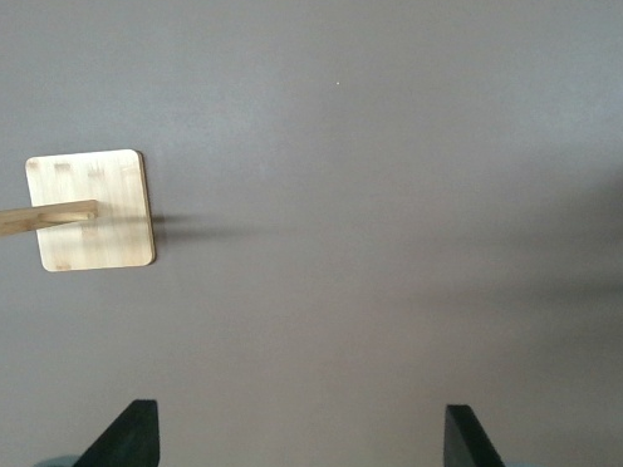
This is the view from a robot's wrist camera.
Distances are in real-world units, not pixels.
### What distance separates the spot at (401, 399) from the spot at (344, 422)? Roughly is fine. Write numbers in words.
Nine centimetres

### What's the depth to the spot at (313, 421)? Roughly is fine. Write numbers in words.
Seventy-one centimetres

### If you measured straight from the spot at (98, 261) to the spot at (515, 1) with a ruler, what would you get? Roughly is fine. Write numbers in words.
Sixty-five centimetres

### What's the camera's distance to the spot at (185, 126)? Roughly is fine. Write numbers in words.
Sixty-six centimetres

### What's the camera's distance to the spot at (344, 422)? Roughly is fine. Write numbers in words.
Seventy centimetres

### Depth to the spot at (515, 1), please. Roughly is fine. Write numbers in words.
Sixty-one centimetres

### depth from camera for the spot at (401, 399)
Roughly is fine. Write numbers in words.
Sixty-nine centimetres

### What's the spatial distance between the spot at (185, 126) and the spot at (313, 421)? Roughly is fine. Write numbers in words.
Forty-six centimetres

